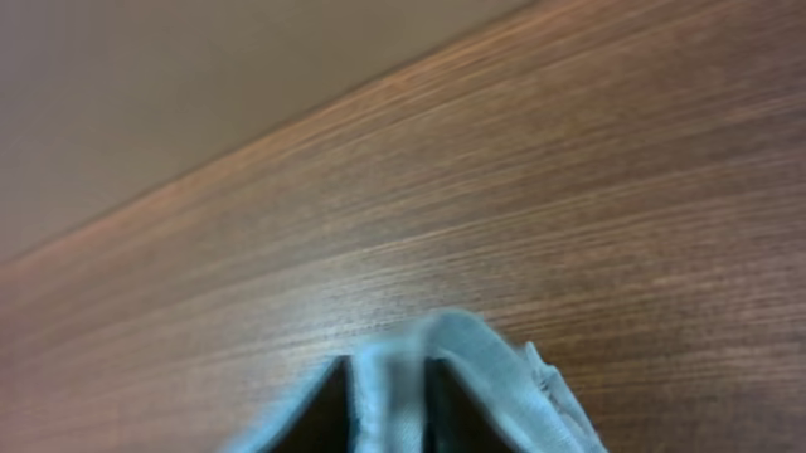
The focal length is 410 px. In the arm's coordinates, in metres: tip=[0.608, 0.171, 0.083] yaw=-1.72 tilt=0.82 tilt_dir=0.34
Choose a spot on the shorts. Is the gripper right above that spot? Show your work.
Shorts: at (505, 365)
Going straight down, the gripper lands at: (492, 359)
Offset right in the picture ≈ 0.005 m
Offset up in the picture ≈ -0.002 m
Picture right, in the arm's axes = (cos(yaw), sin(yaw)) = (cos(-1.72), sin(-1.72)) = (-0.149, -0.989)
Picture up, in the arm's axes = (-sin(yaw), cos(yaw)) = (0.989, -0.149)
Move = offset right * picture right + offset up * picture up = 0.005 * (-0.149, -0.989) + (-0.002) * (0.989, -0.149) = (-0.003, -0.005) m
Goal = tip + move = (0.608, 0.171) + (-0.003, -0.005) = (0.605, 0.166) m
Length of the move = sqrt((-0.003)^2 + (-0.005)^2) = 0.006 m
Lined up (within 0.02 m)? 0.006 < 0.02, so yes
